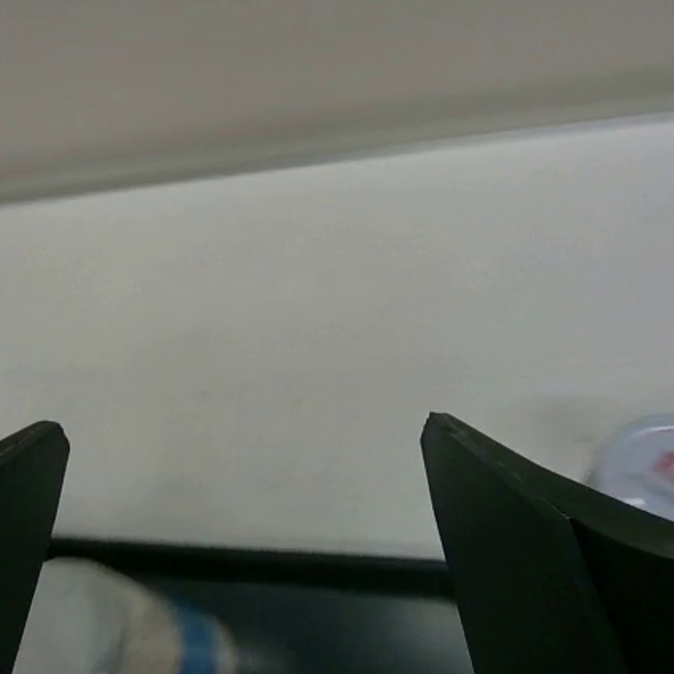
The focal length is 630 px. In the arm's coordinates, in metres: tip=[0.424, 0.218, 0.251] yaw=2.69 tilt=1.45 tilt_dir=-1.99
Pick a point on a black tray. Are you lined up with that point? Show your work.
Black tray: pixel (347, 639)
Spot straight below the gripper: (362, 609)
Error right in the picture ≈ -0.010 m
Error up in the picture ≈ -0.015 m
Picture right, in the arm's axes = (cos(yaw), sin(yaw)) = (cos(2.69), sin(2.69)) = (-0.900, 0.436)
Picture up, in the arm's axes = (-sin(yaw), cos(yaw)) = (-0.436, -0.900)
Move = error right × picture right + error up × picture up = -0.010 × (-0.900, 0.436) + (-0.015) × (-0.436, -0.900) = (0.016, 0.009) m
Goal = tip + move = (0.424, 0.218) + (0.016, 0.009) = (0.440, 0.227) m
Distance to move = √(0.016² + 0.009²) = 0.018 m
Lined up (within 0.02 m)? 0.018 < 0.02, so yes
